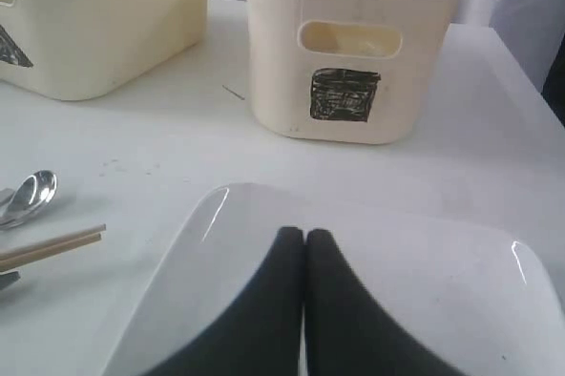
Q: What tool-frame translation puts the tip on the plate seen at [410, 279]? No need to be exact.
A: 8 cm to the right, 13 cm down, 17 cm forward
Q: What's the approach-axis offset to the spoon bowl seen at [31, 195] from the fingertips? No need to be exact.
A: around 22 cm
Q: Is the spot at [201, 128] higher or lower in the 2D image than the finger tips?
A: higher
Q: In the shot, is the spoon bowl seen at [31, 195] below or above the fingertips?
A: above
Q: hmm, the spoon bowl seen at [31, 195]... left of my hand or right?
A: left
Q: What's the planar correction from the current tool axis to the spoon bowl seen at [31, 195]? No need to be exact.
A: 20 cm to the left, 10 cm down
